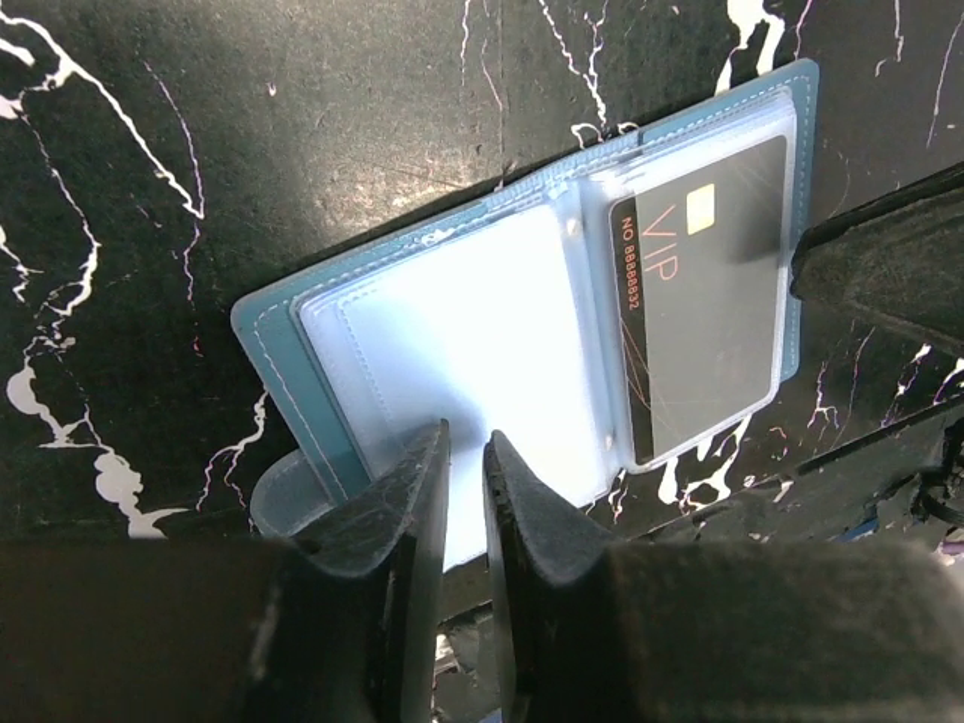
how far ahead along the gripper direction is the black VIP card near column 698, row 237 Answer: 4 cm.
If the jaws kept going straight ahead, would they pass within 4.5 cm of the black VIP card? (Y/N) Answer: N.
